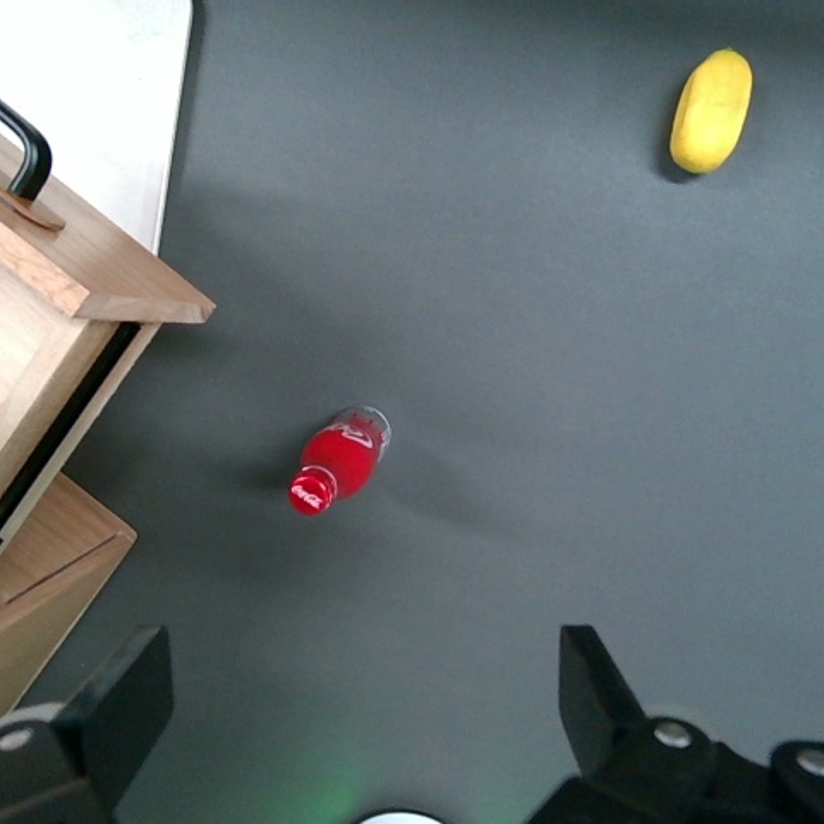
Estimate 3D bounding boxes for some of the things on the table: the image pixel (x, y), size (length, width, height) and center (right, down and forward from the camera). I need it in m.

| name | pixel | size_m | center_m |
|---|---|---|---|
| red coca-cola bottle | [342, 457] | [0.049, 0.043, 0.192] | [-0.048, 0.028, 0.509] |

